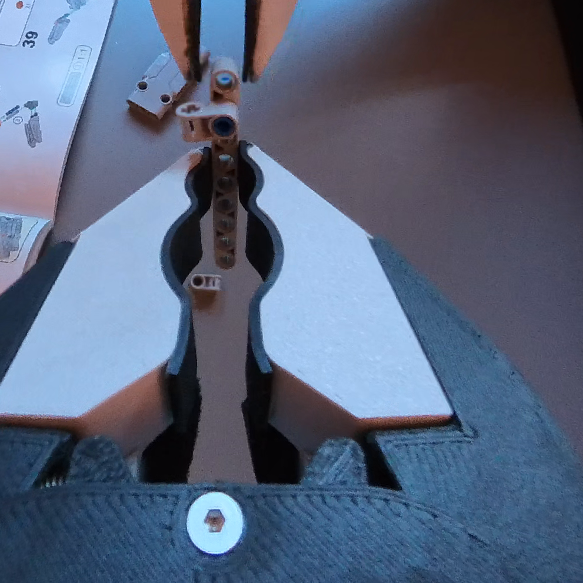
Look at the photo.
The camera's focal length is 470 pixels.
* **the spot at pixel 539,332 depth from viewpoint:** 276 mm
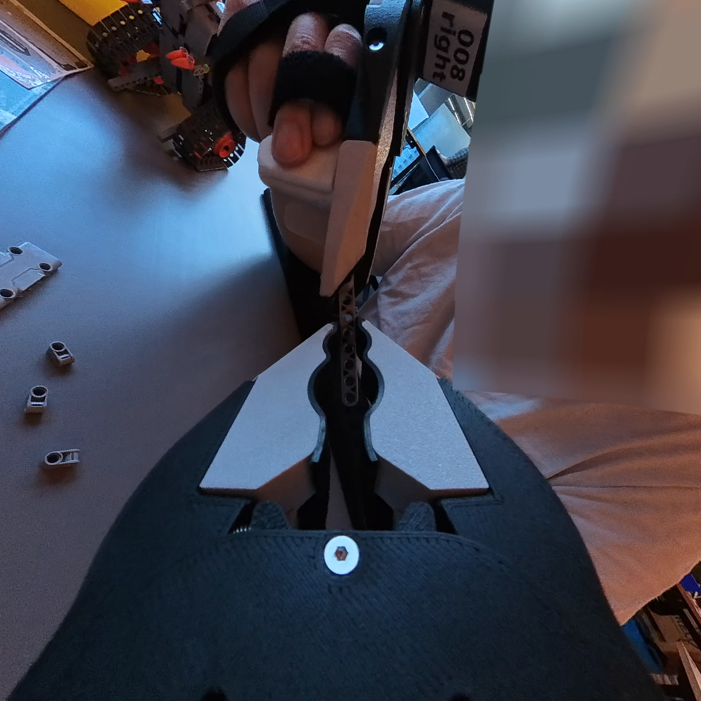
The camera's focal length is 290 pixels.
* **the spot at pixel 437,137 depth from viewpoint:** 4820 mm
